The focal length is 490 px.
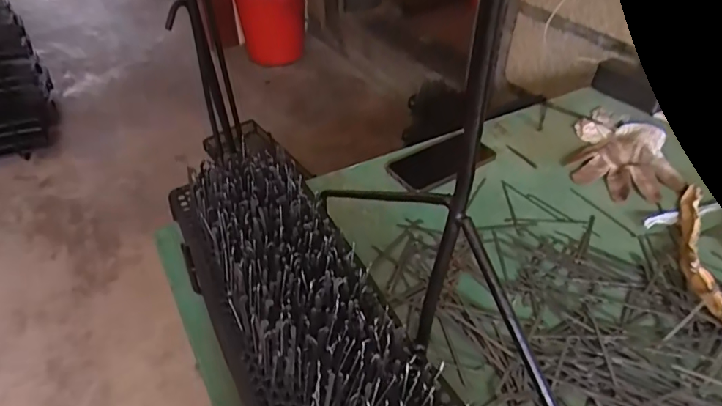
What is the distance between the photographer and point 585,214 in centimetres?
66.7

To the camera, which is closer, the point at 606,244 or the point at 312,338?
the point at 312,338

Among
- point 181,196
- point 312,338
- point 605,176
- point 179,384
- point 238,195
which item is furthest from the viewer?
point 179,384

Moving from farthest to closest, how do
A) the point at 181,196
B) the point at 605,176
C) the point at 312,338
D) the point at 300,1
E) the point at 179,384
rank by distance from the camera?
the point at 300,1
the point at 179,384
the point at 605,176
the point at 181,196
the point at 312,338

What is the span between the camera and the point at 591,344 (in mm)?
502

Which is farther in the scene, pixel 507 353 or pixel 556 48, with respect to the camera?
pixel 556 48

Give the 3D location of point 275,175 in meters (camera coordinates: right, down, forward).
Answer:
(-0.091, -0.029, 0.524)

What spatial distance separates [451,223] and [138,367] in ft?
3.67

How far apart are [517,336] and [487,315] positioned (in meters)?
0.25

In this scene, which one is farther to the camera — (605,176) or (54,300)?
(54,300)

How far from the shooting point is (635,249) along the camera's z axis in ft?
2.02

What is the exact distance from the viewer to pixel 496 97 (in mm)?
1594

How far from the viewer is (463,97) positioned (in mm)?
1841

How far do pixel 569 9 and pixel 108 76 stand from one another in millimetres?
2290

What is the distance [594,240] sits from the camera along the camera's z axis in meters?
0.63

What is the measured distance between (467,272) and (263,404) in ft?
0.99

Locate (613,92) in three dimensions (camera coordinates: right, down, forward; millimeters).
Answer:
(479, -209, 929)

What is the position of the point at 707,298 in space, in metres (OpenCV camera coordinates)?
(0.377, 0.104, 0.533)

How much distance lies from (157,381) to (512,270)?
92.1cm

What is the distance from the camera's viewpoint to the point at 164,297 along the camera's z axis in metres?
1.26

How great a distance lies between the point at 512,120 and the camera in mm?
853

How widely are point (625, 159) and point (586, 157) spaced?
0.189 ft

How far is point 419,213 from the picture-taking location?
0.65 metres
